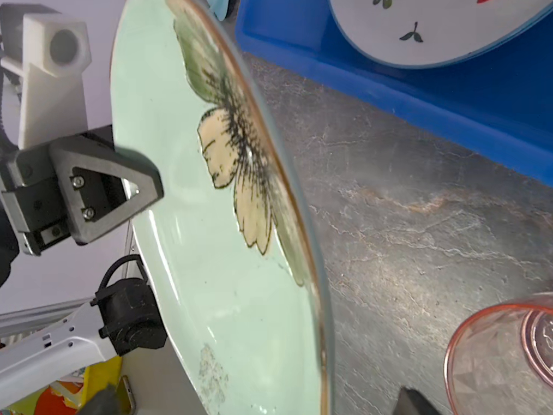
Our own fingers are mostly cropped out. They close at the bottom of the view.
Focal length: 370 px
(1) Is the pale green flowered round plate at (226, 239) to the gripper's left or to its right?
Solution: left
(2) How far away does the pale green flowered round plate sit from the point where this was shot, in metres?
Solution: 0.190 m
